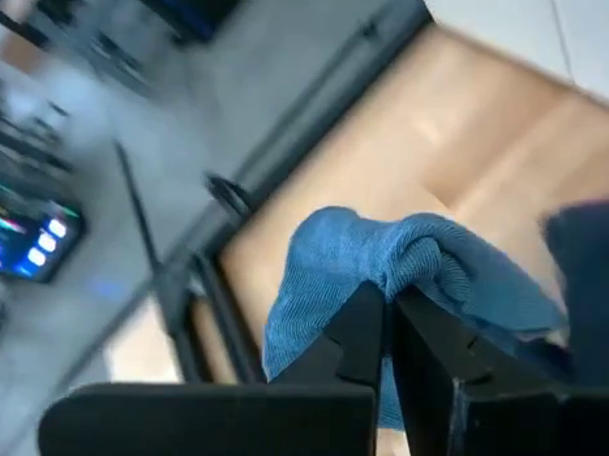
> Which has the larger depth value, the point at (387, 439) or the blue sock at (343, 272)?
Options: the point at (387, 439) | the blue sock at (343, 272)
the point at (387, 439)
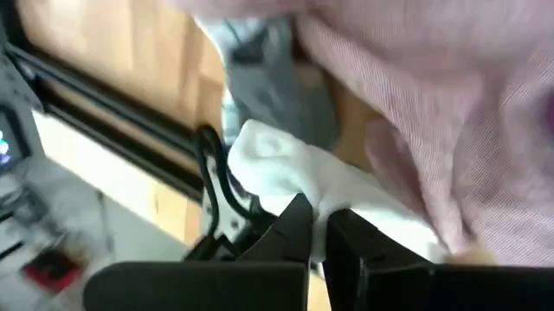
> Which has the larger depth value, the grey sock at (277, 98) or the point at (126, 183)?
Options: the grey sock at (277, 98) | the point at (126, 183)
the point at (126, 183)
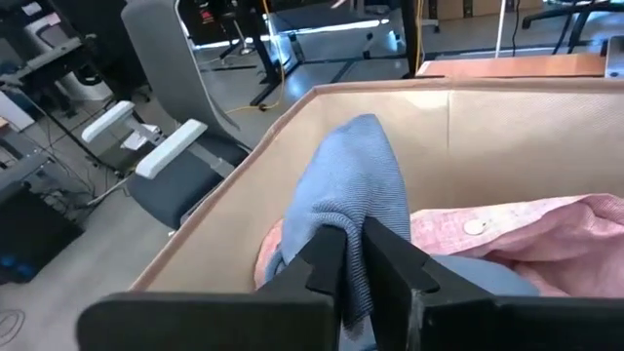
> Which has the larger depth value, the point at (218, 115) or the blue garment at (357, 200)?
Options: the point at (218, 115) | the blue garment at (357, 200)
the point at (218, 115)
